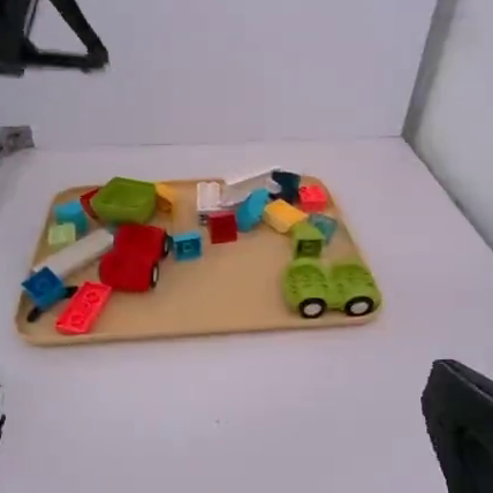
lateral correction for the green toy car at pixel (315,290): Right
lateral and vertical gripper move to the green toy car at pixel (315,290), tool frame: Right: 0.104 m, then down: 0.190 m
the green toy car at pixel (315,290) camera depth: 0.458 m
